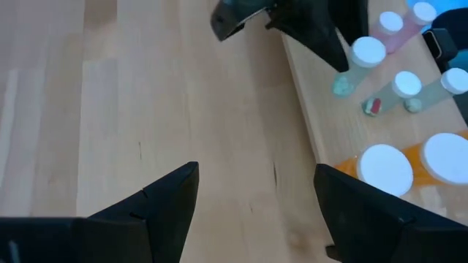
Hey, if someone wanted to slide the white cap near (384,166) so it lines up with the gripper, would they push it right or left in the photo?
Left.

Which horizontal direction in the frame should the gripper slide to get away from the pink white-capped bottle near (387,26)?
Left.

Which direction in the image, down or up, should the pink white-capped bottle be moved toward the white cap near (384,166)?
Down.

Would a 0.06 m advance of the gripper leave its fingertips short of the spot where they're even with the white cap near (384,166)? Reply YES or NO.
YES.

